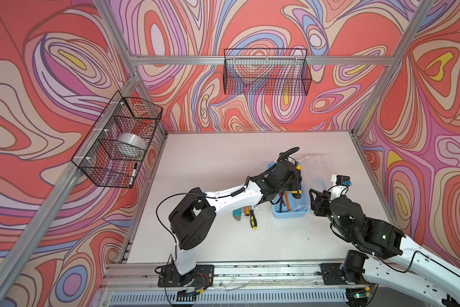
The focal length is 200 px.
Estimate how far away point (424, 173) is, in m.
0.774
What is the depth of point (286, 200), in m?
0.943
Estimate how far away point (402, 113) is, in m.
0.885
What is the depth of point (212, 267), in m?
0.759
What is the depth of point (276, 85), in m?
1.055
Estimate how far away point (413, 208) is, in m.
0.832
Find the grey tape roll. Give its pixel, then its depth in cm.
(132, 146), 71.2 cm
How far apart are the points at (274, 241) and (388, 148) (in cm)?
70.9
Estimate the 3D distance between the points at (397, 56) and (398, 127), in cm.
31.9
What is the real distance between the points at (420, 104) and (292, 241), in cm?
74.7
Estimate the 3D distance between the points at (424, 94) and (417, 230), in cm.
54.3
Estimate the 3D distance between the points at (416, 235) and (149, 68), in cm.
138.8
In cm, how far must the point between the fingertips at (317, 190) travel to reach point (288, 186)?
10.2
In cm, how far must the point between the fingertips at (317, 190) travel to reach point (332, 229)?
14.6
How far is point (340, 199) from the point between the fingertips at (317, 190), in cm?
18.9
